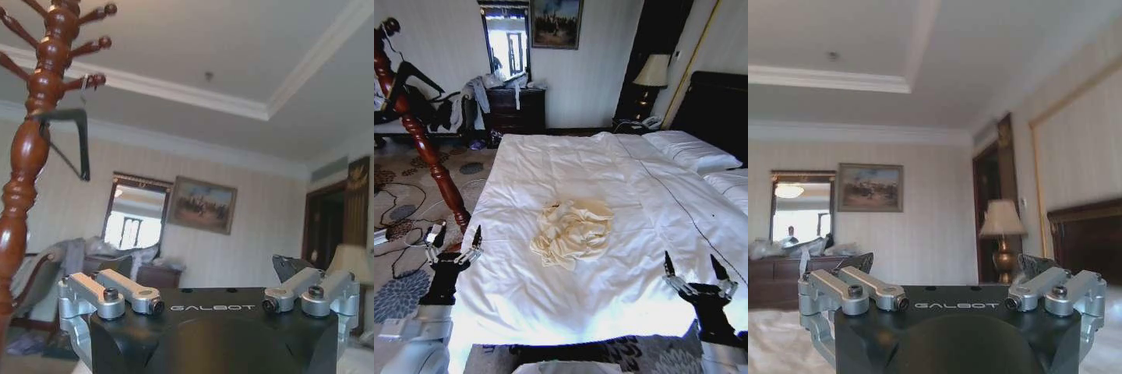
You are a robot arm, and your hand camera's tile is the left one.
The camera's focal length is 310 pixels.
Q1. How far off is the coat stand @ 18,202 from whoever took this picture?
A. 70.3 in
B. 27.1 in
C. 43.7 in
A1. B

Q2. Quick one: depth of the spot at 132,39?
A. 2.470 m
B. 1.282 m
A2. A

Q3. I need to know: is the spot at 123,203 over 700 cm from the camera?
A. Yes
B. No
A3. B

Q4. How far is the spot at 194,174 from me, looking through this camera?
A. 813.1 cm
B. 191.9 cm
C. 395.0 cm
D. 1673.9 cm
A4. C

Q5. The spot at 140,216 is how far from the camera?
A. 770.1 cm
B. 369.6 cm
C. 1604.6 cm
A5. B

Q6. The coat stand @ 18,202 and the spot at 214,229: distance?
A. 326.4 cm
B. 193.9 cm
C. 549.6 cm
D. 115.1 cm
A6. A

